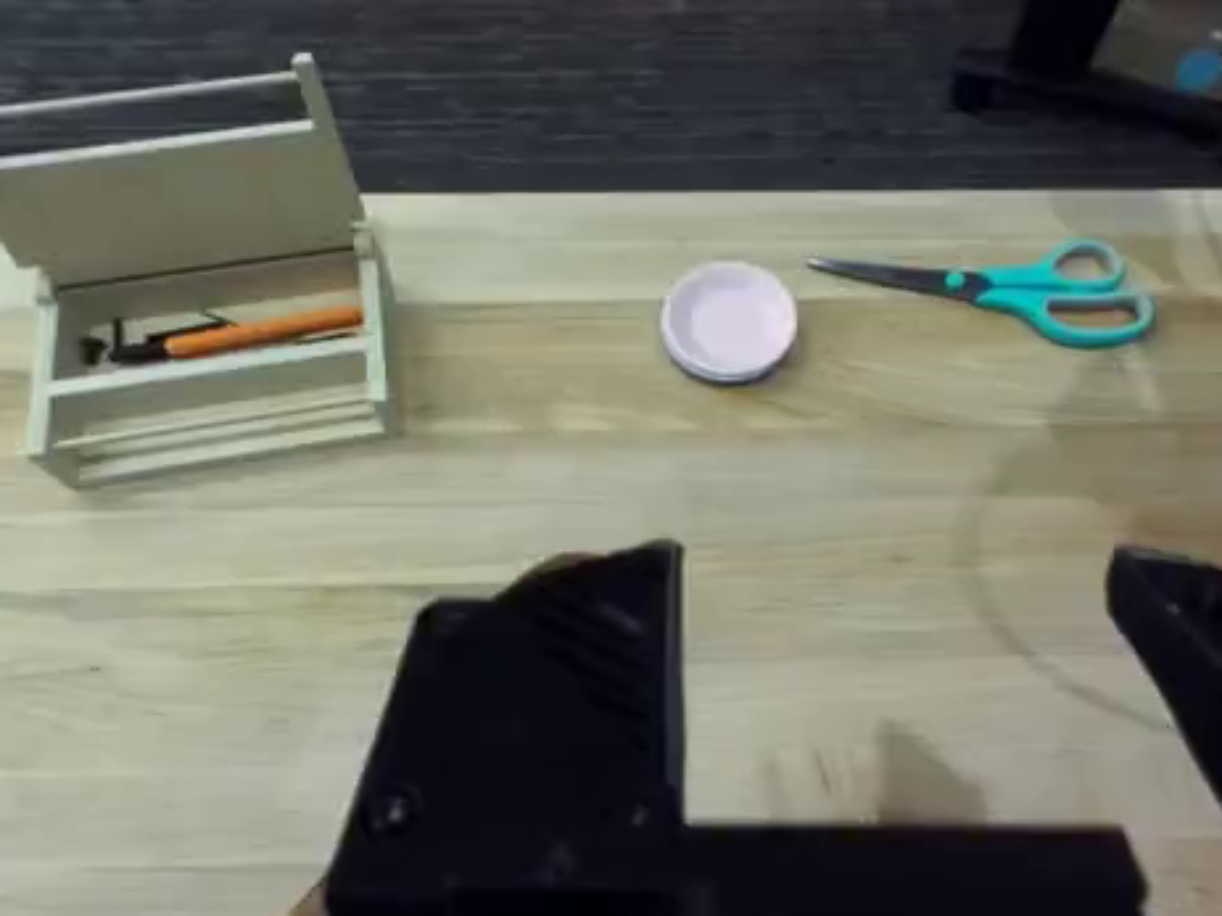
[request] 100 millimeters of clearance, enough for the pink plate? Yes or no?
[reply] Yes
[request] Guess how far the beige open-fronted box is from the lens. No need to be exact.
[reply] 529 millimeters from the camera.
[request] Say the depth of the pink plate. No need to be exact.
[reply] Around 587 millimeters.
